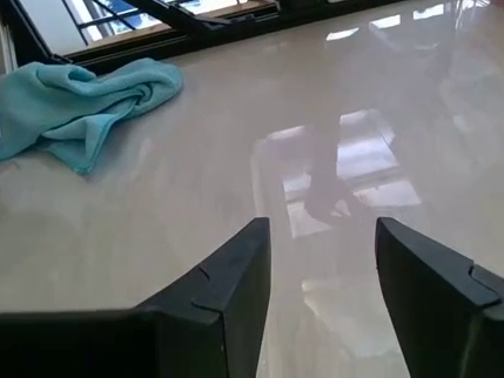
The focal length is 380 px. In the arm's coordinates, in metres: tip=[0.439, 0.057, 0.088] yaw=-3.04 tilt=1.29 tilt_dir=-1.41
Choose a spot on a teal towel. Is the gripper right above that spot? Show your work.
Teal towel: at (61, 106)
Spot straight below the gripper: below the image
Gap right in the image ≈ -0.253 m
Gap up in the image ≈ 0.259 m
Image right, in the arm's axes = (cos(yaw), sin(yaw)) = (cos(-3.04), sin(-3.04)) = (-0.995, -0.101)
Image up, in the arm's axes = (-sin(yaw), cos(yaw)) = (0.101, -0.995)
Move = gap right × image right + gap up × image up = -0.253 × (-0.995, -0.101) + 0.259 × (0.101, -0.995) = (0.278, -0.232) m
Target = tip + move = (0.439, 0.057) + (0.278, -0.232) = (0.717, -0.175) m
Distance to move = √(0.278² + (-0.232)²) = 0.362 m
Lined up (within 0.02 m)? 0.362 ≥ 0.02, so no
